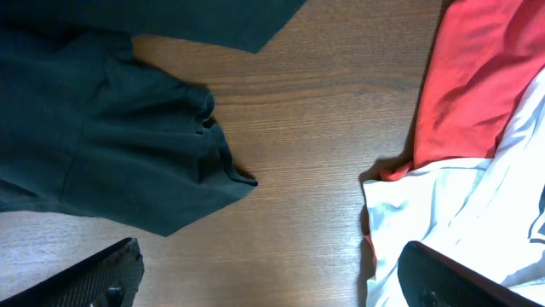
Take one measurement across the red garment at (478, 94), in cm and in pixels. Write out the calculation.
Physical size ≈ 9.1 cm
Edges: (427, 75), (514, 109)
Apparent size = √((514 − 427)² + (109 − 75)²) = 93 px
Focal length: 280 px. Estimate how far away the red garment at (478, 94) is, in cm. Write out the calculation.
Depth = focal length × physical size ÷ apparent size = 280 × 9.1 ÷ 93 = 27.4 cm
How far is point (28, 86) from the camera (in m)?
0.29
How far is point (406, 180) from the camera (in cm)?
27.8
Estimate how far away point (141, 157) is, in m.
0.30
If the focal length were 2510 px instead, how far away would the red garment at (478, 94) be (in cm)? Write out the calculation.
Depth = focal length × physical size ÷ apparent size = 2510 × 9.1 ÷ 93 = 245.6 cm
